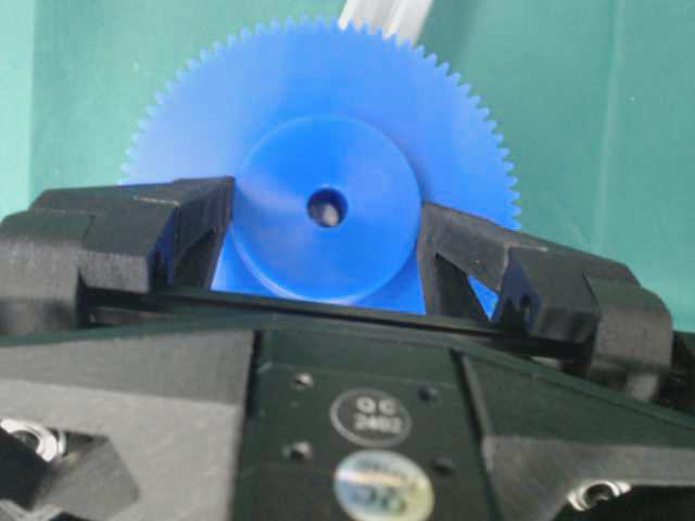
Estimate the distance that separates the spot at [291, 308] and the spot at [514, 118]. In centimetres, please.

21 centimetres

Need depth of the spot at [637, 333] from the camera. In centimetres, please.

12 centimetres

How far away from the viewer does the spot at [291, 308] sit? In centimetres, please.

13 centimetres

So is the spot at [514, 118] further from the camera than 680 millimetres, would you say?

no

